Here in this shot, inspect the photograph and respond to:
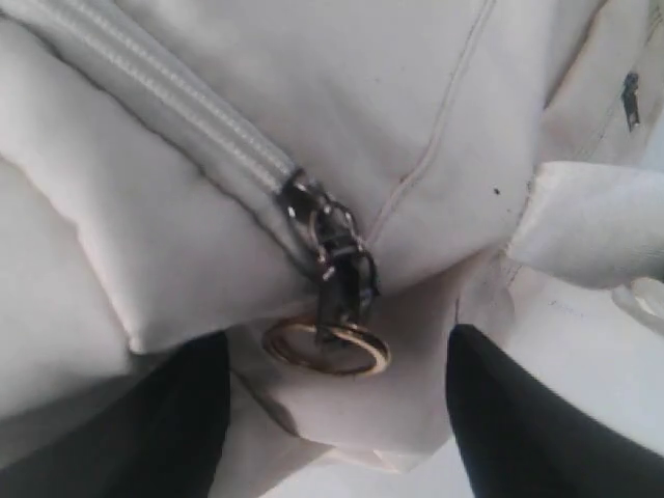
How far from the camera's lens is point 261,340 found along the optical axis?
0.374ft

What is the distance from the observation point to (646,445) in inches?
11.19

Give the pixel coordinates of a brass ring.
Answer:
(326, 348)

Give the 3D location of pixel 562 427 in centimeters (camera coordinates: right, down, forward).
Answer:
(3.4, 3.0, 7.6)

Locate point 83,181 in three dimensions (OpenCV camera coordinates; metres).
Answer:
(-0.039, -0.007, 0.082)

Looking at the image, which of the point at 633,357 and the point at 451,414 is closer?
the point at 451,414

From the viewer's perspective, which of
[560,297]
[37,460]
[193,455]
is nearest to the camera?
[37,460]

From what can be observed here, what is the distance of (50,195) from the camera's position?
0.083 metres

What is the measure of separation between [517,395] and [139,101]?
0.080 meters

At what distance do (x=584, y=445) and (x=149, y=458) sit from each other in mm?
61

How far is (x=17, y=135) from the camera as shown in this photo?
0.262ft

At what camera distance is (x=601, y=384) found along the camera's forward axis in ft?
0.945

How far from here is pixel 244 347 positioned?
0.115 meters

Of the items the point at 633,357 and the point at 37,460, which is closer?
the point at 37,460

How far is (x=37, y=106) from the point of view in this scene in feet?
0.262

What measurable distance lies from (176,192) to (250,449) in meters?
0.067

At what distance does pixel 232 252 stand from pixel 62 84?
3.9 centimetres

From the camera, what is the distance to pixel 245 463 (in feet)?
0.393
